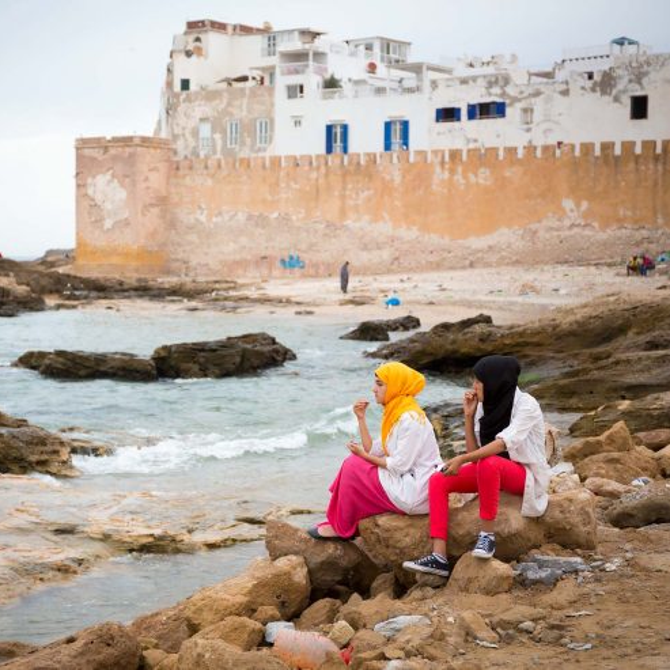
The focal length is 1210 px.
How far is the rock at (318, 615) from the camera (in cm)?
477.7
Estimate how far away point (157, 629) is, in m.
4.898
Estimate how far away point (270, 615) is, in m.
4.715
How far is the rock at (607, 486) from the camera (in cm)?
625.4
